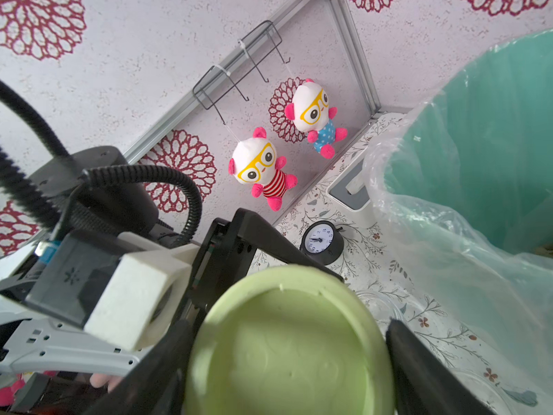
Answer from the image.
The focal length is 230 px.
* **distance camera to the small black clock at (320,242):** 0.506 m.
* **distance camera to the point at (287,206):** 0.709 m.
* **distance camera to the point at (241,144):** 0.574 m.
